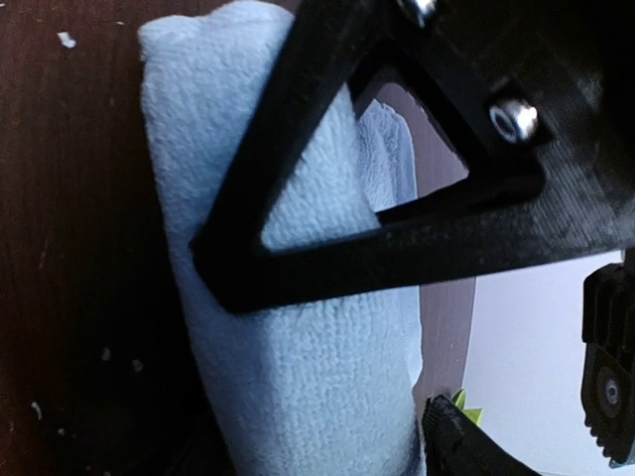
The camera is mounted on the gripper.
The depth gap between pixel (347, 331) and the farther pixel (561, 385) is 0.40 metres.
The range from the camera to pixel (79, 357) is 0.06 metres.
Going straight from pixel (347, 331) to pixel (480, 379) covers 0.62 metres.
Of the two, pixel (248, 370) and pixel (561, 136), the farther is pixel (248, 370).
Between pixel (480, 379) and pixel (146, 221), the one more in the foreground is pixel (146, 221).
